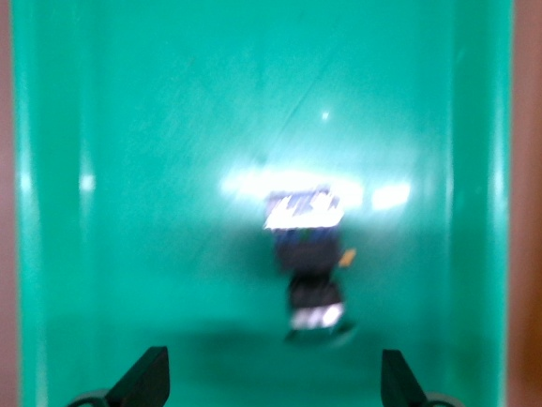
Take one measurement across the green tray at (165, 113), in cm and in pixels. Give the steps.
Physical span ≈ 24.9 cm
Edge pixels: (18, 225), (506, 225)
Span in the image = 506 − 18 = 488 px
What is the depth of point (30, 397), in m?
0.191
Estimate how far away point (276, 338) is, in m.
0.208
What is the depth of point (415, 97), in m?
0.201
